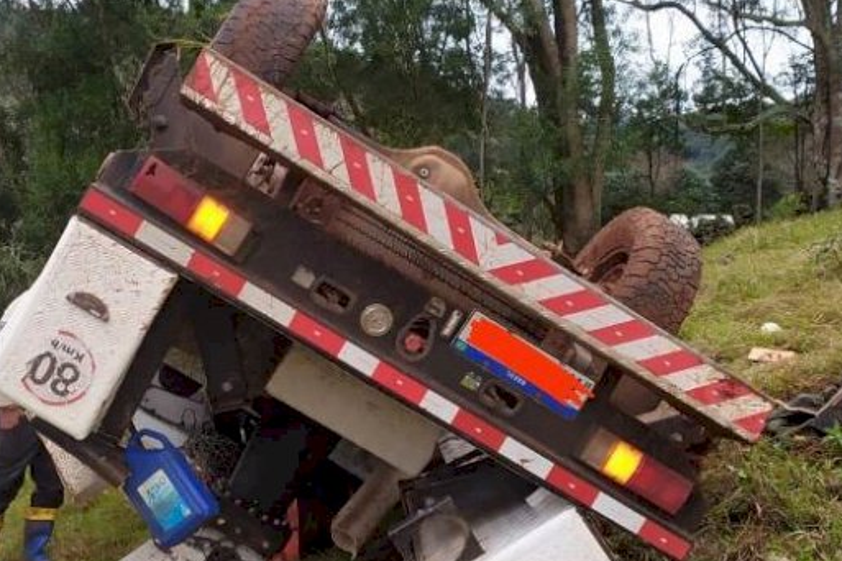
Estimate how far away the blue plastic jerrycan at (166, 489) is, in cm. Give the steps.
Opposite edges: (130, 432), (197, 532)
Actual span ~ 35.5 cm
Span in the image = sqrt((197 - 130)**2 + (532 - 432)**2) = 120 px
Focal length ~ 900 px
Depth = focal length * actual span / span in the image = 900 * 35.5 / 120 = 266.2 cm
